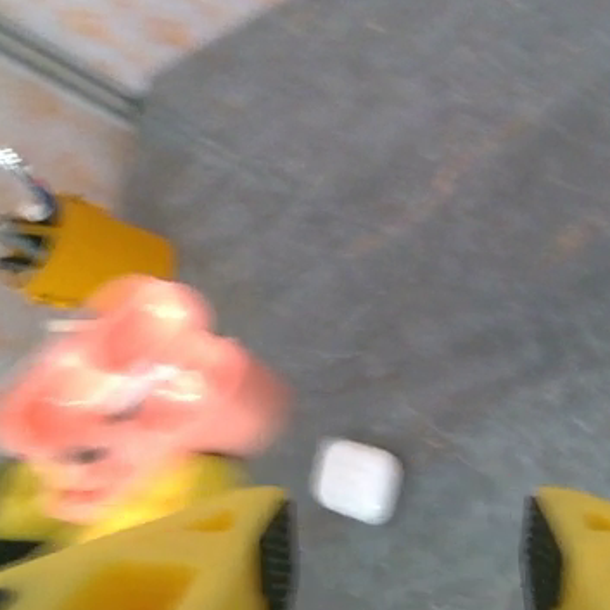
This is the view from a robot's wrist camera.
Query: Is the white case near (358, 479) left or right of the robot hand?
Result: left
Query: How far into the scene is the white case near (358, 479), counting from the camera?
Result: approx. 418 millimetres
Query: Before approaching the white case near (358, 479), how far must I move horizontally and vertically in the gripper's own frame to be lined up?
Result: left: 31 millimetres, down: 230 millimetres
